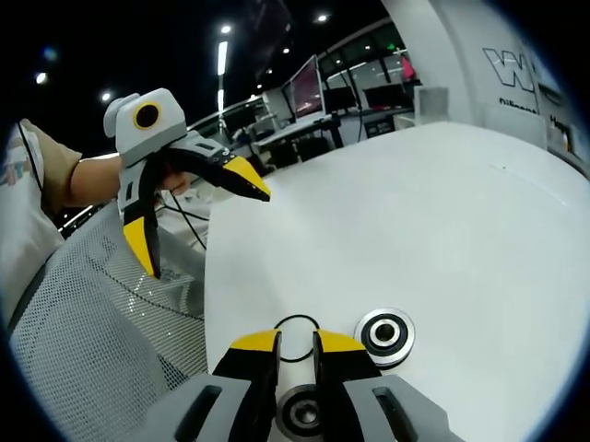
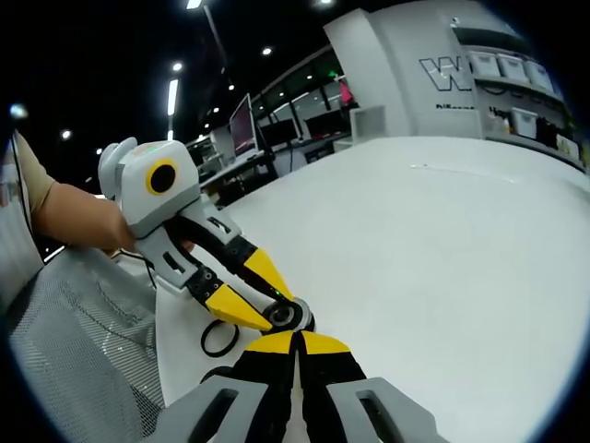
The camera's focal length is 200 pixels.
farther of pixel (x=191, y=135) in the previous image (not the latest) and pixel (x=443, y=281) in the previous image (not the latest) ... pixel (x=191, y=135) in the previous image (not the latest)
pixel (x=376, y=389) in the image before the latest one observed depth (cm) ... 4.8
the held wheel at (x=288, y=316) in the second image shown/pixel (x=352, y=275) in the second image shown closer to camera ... held wheel at (x=288, y=316) in the second image shown
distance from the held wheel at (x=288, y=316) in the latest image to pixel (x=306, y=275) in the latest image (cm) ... 6.9
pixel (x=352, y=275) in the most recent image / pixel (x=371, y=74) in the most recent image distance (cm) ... 237.6
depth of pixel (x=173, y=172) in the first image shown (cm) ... 18.3
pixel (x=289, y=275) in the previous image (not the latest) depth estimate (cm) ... 20.6
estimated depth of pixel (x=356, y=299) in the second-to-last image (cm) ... 15.5
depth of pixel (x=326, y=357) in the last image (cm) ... 7.5
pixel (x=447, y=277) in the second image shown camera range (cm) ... 12.7
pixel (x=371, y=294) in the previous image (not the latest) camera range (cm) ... 15.3
